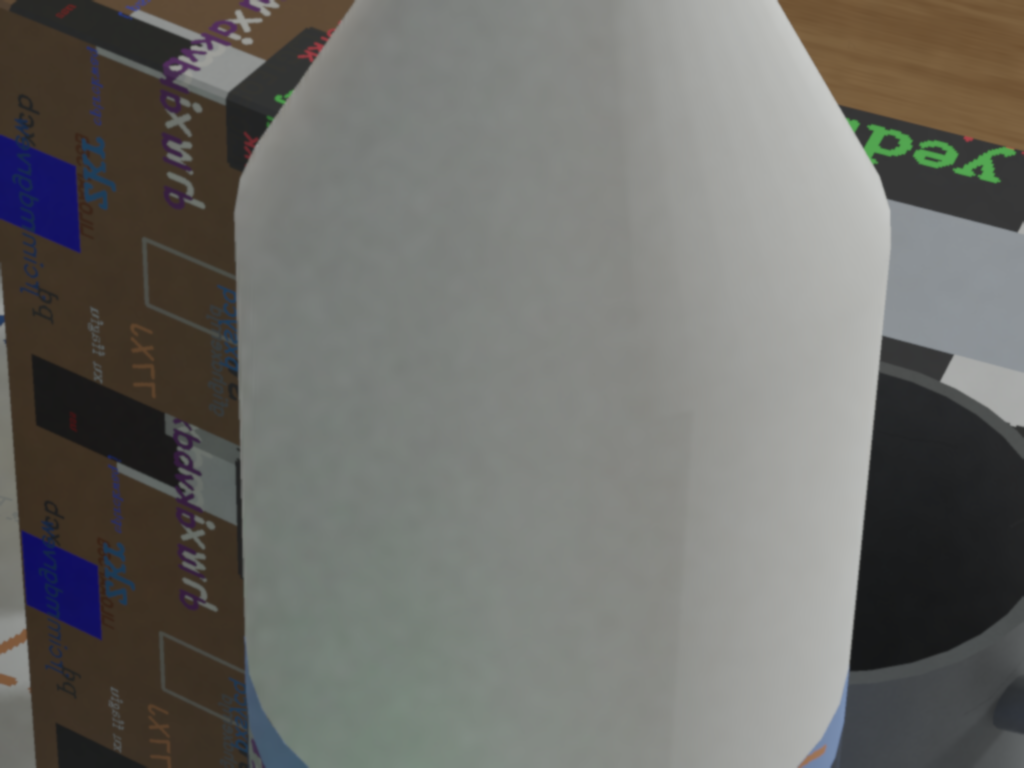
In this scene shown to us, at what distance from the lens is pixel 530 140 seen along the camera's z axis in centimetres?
52.4

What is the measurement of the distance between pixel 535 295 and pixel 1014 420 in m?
0.383

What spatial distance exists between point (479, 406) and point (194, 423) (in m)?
0.168

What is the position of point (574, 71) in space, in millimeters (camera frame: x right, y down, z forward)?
(8, -39, 521)

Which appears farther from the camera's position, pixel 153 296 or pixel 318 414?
pixel 153 296

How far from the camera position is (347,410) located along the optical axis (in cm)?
54.2

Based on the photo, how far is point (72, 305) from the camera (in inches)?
27.28

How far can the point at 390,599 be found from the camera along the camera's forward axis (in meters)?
0.558

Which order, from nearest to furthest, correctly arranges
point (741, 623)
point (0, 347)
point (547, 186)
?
point (547, 186) → point (741, 623) → point (0, 347)

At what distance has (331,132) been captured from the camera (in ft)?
1.776

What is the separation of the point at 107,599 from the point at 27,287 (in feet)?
0.212

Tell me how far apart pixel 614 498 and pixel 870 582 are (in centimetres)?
25.4

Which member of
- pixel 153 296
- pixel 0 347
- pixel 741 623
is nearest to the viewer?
pixel 741 623

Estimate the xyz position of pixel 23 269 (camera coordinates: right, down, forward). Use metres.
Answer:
(-0.081, -0.019, 0.695)

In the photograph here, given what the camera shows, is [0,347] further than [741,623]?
Yes

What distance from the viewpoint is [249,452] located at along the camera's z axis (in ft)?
1.887

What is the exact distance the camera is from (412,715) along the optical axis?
1.868 ft

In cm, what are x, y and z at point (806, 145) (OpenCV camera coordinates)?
(3.8, -3.1, 54.2)

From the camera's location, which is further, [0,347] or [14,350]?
[0,347]

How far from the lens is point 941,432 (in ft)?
2.481

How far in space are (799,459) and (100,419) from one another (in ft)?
0.614

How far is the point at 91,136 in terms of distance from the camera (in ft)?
2.188
